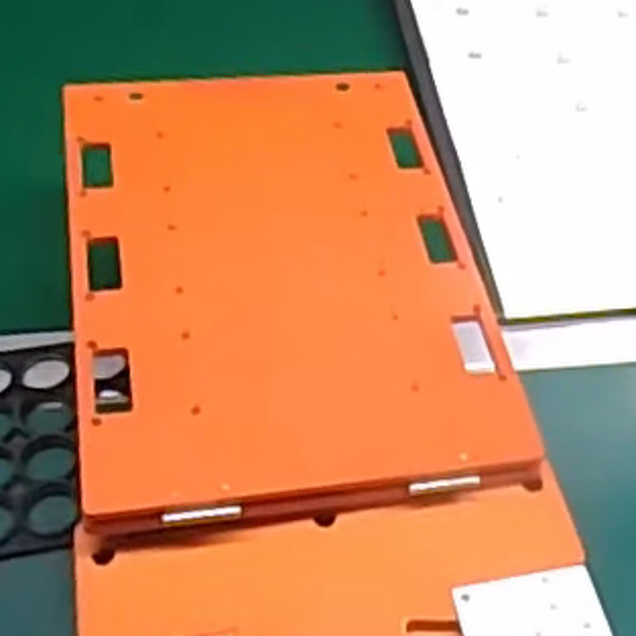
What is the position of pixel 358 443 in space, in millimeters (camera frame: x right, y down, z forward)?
(15, 45, 423)

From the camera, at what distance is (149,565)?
1.337 ft

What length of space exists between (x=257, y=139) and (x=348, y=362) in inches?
5.30

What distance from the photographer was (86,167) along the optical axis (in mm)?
508

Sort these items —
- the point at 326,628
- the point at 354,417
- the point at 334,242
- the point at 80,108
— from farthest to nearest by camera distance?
the point at 80,108
the point at 334,242
the point at 354,417
the point at 326,628

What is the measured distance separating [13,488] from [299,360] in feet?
0.397

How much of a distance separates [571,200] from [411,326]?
0.162 meters

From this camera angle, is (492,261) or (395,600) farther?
(492,261)

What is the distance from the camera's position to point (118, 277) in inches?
18.46

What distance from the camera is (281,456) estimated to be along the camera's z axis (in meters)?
0.417

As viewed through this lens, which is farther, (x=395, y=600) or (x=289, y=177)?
(x=289, y=177)

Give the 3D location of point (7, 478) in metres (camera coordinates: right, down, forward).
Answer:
(-0.119, 0.061, 0.470)

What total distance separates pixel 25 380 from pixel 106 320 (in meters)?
0.072

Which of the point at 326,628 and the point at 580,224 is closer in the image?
the point at 326,628

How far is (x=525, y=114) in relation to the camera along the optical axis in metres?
0.624

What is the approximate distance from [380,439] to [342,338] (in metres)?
0.047

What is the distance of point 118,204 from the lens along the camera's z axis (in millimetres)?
496

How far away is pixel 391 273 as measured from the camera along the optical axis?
476 millimetres

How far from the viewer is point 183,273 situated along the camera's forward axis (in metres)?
0.473

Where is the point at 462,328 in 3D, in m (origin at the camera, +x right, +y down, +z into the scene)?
(0.056, 0.004, 0.460)

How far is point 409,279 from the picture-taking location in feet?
1.557

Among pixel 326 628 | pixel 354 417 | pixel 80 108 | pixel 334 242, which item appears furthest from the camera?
pixel 80 108

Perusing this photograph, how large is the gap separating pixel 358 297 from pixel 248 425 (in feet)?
0.244
